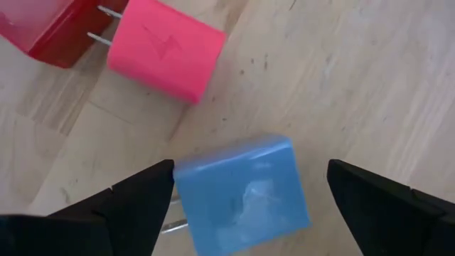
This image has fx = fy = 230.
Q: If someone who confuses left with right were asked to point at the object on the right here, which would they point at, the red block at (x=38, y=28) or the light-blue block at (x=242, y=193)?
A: The red block
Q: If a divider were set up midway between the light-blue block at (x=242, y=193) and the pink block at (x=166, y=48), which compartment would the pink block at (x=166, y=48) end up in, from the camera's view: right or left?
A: Left
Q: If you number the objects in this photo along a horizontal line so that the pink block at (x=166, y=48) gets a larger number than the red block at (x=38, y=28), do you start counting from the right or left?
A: Left
